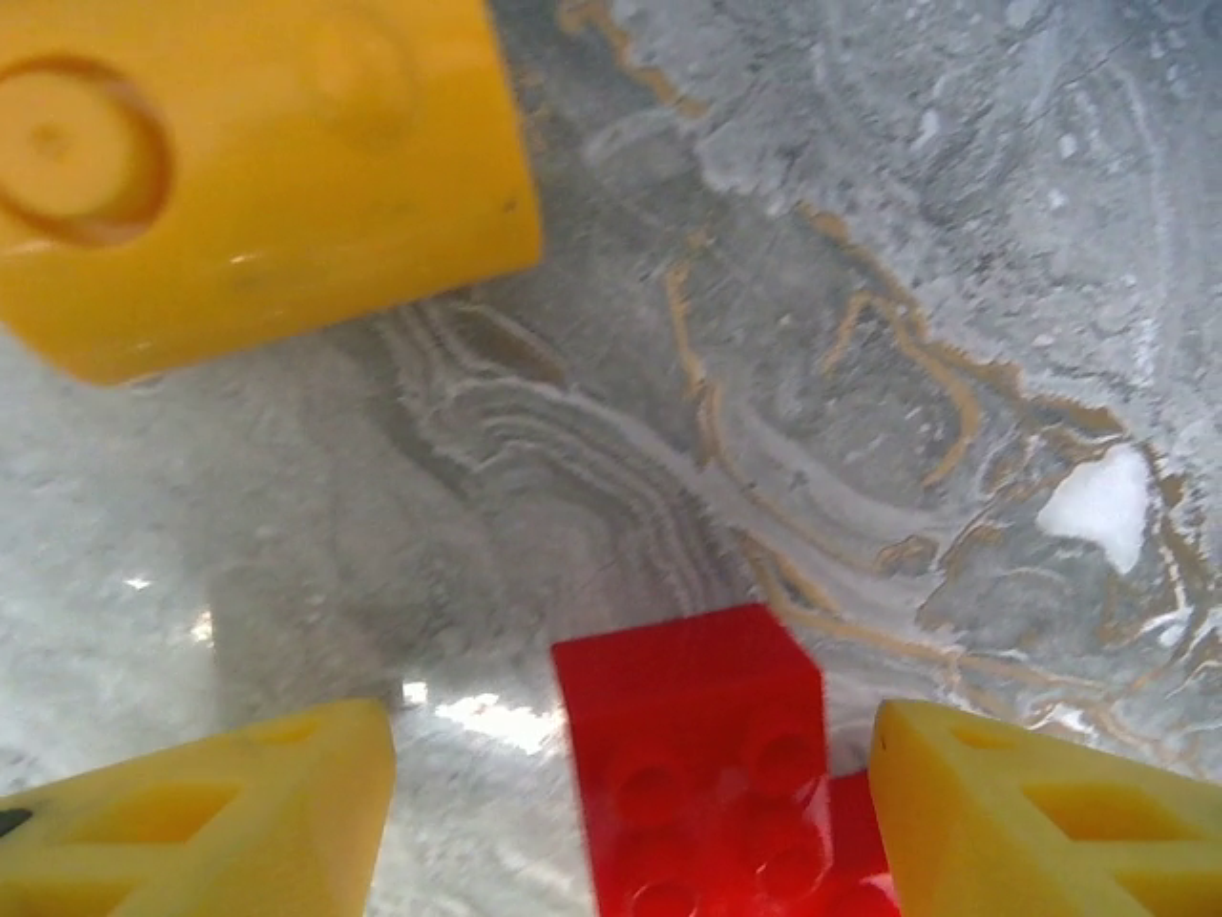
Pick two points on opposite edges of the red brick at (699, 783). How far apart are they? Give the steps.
Actual size ≈ 3.0 cm
Edge pixels: (582, 806), (827, 759)
Apparent size = √((827 − 582)² + (806 − 759)²) = 249 px
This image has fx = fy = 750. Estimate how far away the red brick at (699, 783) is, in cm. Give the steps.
Distance from the camera = focal length × actual size / apparent size = 750 × 3.0 / 249 = 9.0 cm
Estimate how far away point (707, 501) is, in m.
0.102
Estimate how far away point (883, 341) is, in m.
0.101
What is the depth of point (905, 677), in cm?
11.6
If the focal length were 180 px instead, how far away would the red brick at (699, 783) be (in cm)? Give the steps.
Distance from the camera = focal length × actual size / apparent size = 180 × 3.0 / 249 = 2.2 cm
